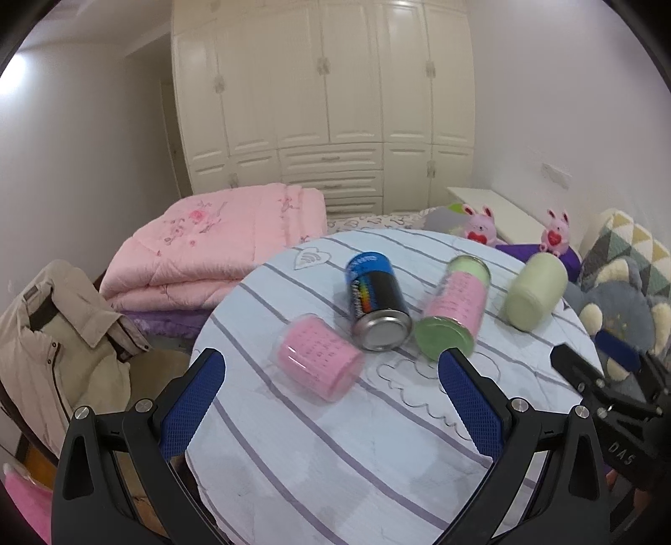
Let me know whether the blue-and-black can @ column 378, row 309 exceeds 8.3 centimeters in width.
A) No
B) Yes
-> A
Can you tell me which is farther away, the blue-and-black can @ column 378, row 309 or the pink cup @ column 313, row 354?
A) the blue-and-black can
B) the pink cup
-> A
